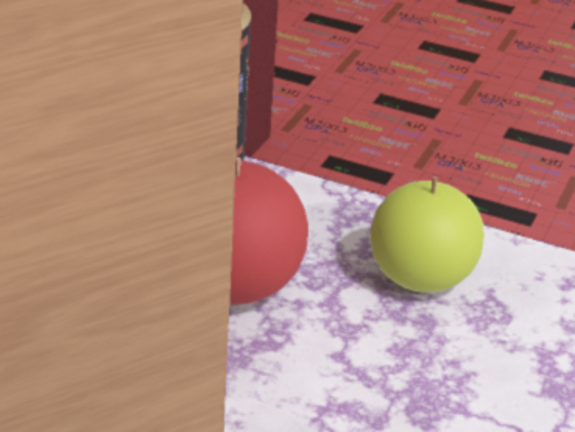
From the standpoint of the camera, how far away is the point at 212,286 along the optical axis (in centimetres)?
55.5

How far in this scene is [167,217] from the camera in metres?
0.521

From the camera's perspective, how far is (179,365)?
569 mm

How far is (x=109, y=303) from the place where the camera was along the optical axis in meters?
0.528

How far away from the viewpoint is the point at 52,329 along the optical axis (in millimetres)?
518

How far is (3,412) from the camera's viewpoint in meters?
0.526

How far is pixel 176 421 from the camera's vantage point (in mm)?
586

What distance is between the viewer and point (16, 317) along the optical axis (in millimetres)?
504

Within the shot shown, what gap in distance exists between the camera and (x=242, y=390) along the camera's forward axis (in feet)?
2.238
